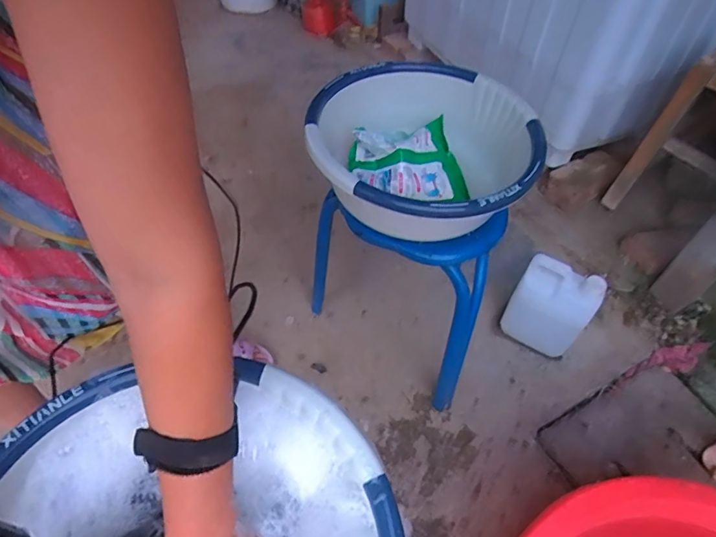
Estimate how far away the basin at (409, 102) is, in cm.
74.5
